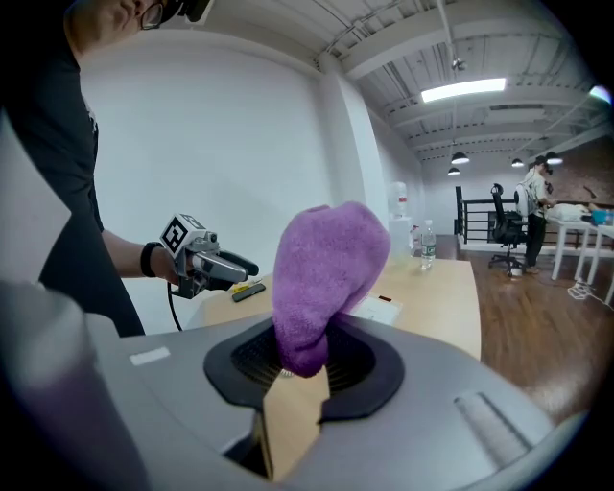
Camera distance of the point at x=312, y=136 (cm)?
114.3

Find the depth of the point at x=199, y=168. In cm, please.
62.8

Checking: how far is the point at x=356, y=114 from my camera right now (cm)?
117.5

